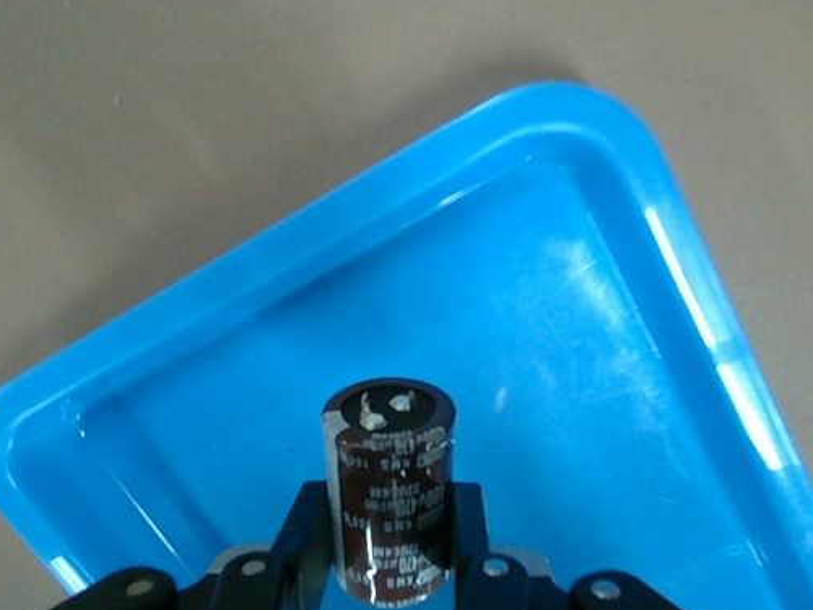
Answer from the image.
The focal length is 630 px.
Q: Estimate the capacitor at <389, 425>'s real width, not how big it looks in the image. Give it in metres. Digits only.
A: 0.027
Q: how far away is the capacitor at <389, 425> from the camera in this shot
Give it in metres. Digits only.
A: 0.137
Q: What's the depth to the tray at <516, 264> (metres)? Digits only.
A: 0.221
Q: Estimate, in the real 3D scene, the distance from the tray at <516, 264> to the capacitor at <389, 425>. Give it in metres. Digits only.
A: 0.101
